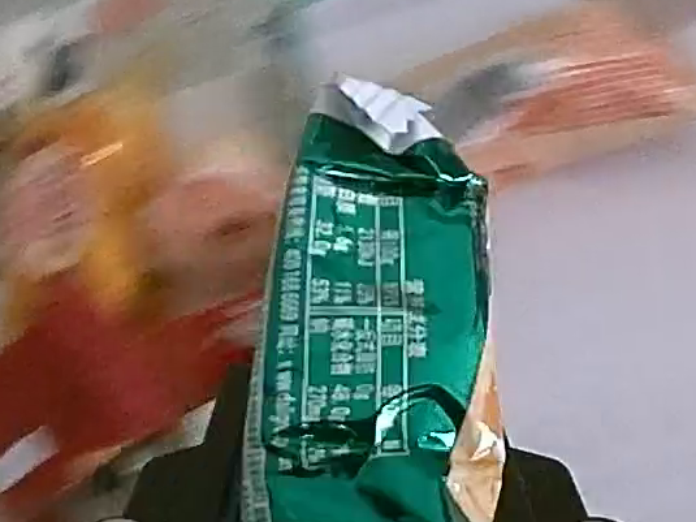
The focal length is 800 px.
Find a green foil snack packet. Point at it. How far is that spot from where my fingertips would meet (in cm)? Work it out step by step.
Where the fingertips would meet: pixel (350, 397), depth ≈ 12.9 cm
Green foil snack packet: pixel (377, 354), depth ≈ 8.8 cm
Ahead = object depth − fingertip depth = 8.8 − 12.9 = -4.1 cm
Right of the fingertips ≈ 0.3 cm
Down from the fingertips ≈ -1.7 cm
Straight-line distance = √(ahead² + right² + down²) = √((-4.1)² + 0.3² + (-1.7)²) = 4.4 cm
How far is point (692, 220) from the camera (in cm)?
22.1
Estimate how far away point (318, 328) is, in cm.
9.0
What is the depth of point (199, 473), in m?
0.089
